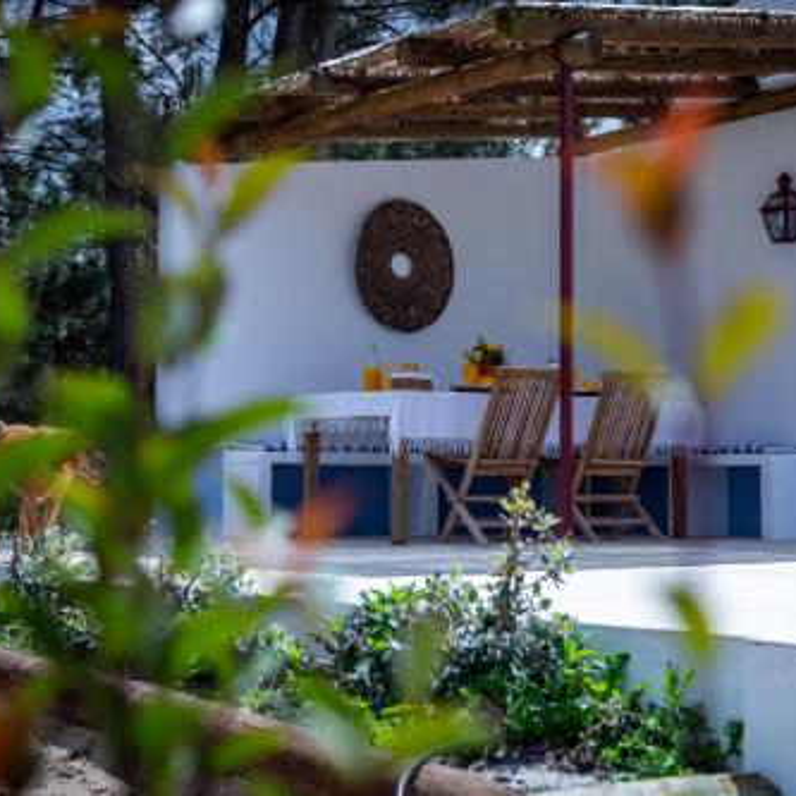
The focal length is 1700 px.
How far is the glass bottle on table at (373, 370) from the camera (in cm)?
953.9
